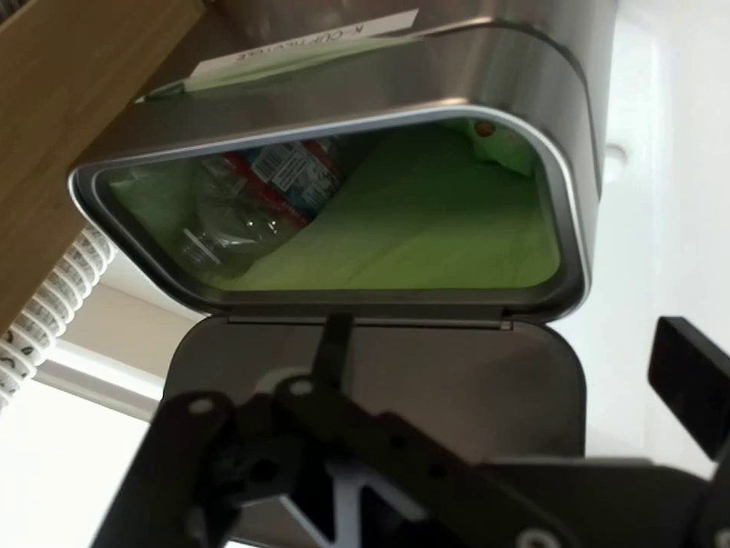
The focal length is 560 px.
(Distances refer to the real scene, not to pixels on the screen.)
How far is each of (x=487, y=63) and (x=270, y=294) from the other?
192 mm

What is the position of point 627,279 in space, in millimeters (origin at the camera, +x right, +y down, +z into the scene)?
(259, 6, 536)

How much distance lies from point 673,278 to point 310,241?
372mm

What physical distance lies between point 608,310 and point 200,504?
0.57 m

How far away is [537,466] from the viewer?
0.307 feet

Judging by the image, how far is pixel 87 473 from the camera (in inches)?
38.01

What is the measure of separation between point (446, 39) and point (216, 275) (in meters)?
0.21

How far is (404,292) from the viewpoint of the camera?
0.29 meters

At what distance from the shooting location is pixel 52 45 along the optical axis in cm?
30.1

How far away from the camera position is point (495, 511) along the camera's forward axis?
73 mm

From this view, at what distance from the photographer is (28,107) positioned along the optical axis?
0.29m

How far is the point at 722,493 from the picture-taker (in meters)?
0.07

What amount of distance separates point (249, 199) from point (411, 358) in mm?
142

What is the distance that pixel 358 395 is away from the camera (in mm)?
263

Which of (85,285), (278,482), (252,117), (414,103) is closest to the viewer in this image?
(278,482)

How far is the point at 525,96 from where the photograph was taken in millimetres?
176

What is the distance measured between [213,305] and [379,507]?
0.857 ft

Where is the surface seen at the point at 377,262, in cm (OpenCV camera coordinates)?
(0.7, -0.6, 30.4)

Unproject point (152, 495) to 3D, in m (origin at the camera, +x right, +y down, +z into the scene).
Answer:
(-0.032, 0.034, 0.087)

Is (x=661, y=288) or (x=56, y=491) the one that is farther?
(x=56, y=491)

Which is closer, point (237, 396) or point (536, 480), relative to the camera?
point (536, 480)

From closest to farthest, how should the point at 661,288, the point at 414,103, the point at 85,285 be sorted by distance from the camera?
the point at 414,103 → the point at 85,285 → the point at 661,288

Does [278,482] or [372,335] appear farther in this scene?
[372,335]
